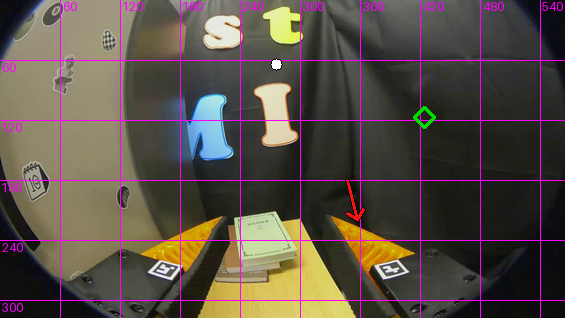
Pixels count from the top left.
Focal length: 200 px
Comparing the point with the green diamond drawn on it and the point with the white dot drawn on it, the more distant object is the point with the white dot drawn on it.
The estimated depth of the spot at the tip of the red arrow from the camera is 81.9 centimeters.
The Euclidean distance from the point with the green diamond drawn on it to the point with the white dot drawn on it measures 65.6 centimeters.
